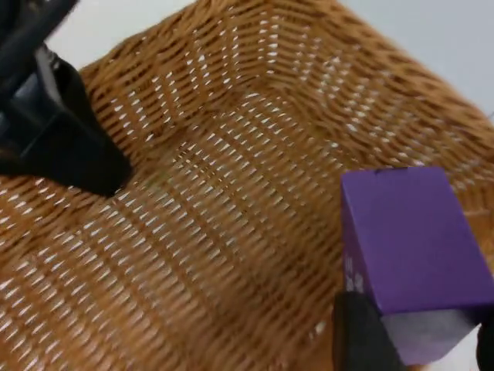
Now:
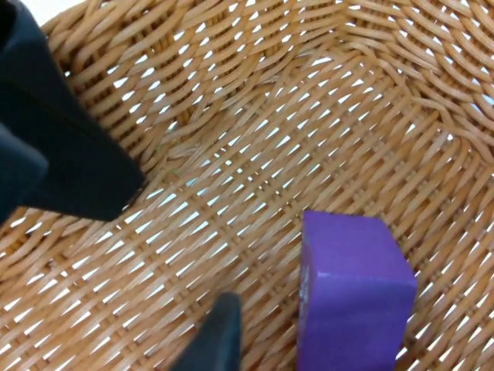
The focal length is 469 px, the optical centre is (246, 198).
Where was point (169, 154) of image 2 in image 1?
[148, 155]
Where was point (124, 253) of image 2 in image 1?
[118, 219]
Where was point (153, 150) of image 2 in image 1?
[138, 152]
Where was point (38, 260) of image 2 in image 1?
[61, 223]
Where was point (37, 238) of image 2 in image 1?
[61, 208]
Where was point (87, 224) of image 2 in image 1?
[94, 200]
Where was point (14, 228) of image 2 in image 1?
[47, 200]
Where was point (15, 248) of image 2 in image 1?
[46, 214]
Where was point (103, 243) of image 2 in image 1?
[104, 212]
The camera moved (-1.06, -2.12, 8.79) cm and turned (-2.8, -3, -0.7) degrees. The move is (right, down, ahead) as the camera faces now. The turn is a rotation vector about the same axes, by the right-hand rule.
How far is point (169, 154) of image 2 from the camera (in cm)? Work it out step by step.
In image 1: (148, 155)
Lens distortion: small
Corrected for the turn = (148, 155) rotated by (2.8, 3, 0.7) degrees = (174, 131)
Parallax in y = 131 - 154 = -23 px
Pixels from centre = 131 - 198 = -67 px
Depth = (focal length * move down - pixels from centre * move ahead) / parallax = (469 * (-2.12) - (-67) * 8.79) / (-23) = (-994.28 - (-588.93)) / (-23) = -405.35 / (-23) = 17.6 cm
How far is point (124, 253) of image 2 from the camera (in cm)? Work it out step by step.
In image 1: (118, 219)
Lens distortion: small
Corrected for the turn = (118, 219) rotated by (2.8, 3, 0.7) degrees = (144, 195)
Parallax in y = 195 - 253 = -58 px
Pixels from centre = 195 - 198 = -3 px
Depth = (focal length * move down - pixels from centre * move ahead) / parallax = (469 * (-2.12) - (-3) * 8.79) / (-58) = (-994.28 - (-26.37)) / (-58) = -967.91 / (-58) = 16.7 cm
